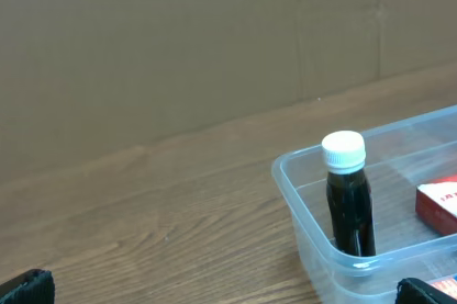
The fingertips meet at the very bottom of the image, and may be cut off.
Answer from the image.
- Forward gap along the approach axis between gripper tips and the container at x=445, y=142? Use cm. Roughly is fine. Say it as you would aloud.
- twenty-one centimetres
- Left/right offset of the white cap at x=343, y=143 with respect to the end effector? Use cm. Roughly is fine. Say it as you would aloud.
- right by nine centimetres
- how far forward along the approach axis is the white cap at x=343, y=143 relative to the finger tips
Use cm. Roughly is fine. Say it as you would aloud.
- seventeen centimetres
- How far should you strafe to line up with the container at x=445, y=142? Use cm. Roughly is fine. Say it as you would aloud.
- right by nineteen centimetres
